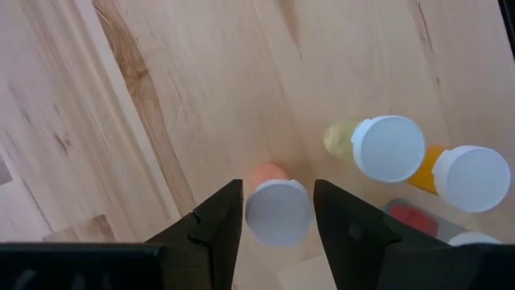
Prompt: Does reaching the red bottle seen at column 416, row 217 with the camera take a longer move than reaching the white-capped bottle seen at column 278, row 211?
(A) yes (B) no
Response: A

Prompt: If I crop a thin strip at a time from the right side, which of the red bottle seen at column 416, row 217 or the white-capped bottle seen at column 278, row 211 stays in the picture longer?
(A) the white-capped bottle (B) the red bottle
Response: A

Prompt: Once the image is turned upside down by a half-turn rotation, is the red bottle seen at column 416, row 217 on the left or right of the white-capped bottle seen at column 278, row 211?
(A) left (B) right
Response: A

